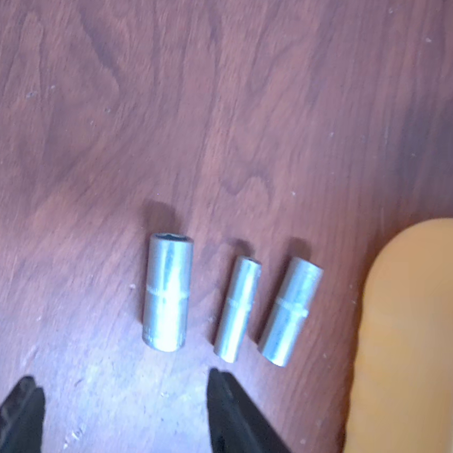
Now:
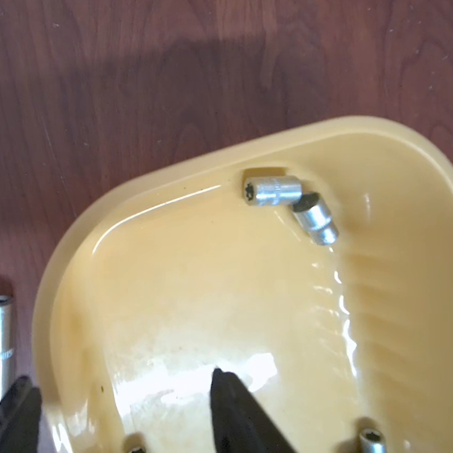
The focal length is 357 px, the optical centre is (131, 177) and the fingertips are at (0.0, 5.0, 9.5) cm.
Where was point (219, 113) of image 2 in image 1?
out of view
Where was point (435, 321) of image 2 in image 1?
out of view
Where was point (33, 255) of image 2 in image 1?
[336, 234]
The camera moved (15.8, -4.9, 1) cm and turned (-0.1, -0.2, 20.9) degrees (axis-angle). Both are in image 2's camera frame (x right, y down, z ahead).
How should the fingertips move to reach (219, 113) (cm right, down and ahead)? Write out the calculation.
In image 1: out of view, so can't triangulate
Depth by eye ~ 18.6 cm
Right of the camera ~ 4.6 cm
Down from the camera ~ -3.1 cm
Offset = (right, down, depth) - fingertips = (4.6, -3.1, 18.6) - (0.0, 5.0, 9.5) = (4.6, -8.1, 9.1) cm
Between the fingers? no
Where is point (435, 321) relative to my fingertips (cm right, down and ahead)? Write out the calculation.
In image 1: out of view, so can't triangulate
Depth by eye ~ 16.1 cm
Right of the camera ~ 13.8 cm
Down from the camera ~ 6.1 cm
Offset = (right, down, depth) - fingertips = (13.8, 6.1, 16.1) - (0.0, 5.0, 9.5) = (13.8, 1.1, 6.6) cm
Between the fingers? no
